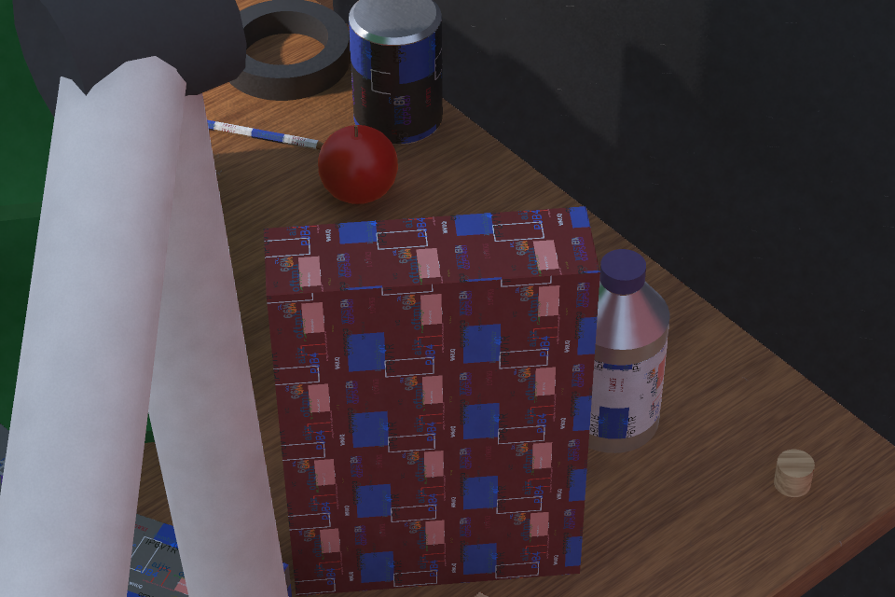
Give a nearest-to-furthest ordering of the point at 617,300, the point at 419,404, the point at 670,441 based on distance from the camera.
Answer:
the point at 419,404 < the point at 617,300 < the point at 670,441

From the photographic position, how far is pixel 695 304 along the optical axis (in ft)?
4.854

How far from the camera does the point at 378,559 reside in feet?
4.161

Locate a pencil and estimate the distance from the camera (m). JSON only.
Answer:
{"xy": [264, 135], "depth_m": 1.614}

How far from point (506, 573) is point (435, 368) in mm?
205

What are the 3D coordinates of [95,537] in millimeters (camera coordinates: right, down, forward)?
(-124, 84, 692)

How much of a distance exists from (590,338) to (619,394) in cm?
19.7

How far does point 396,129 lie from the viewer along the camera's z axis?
62.84 inches

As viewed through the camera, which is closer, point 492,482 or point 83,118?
point 83,118

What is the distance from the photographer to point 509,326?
1129 mm

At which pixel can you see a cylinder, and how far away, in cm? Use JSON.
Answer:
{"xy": [793, 473], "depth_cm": 133.3}

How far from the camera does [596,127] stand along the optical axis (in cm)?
177.6

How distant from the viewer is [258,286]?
4.908 feet

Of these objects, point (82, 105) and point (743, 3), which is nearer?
point (82, 105)

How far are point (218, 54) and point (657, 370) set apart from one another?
0.619 m

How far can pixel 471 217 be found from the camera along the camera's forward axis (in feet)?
3.731

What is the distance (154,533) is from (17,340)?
0.275 meters

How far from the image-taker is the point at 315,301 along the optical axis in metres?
1.100

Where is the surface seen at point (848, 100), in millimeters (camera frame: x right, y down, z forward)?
(304, -150, 1486)
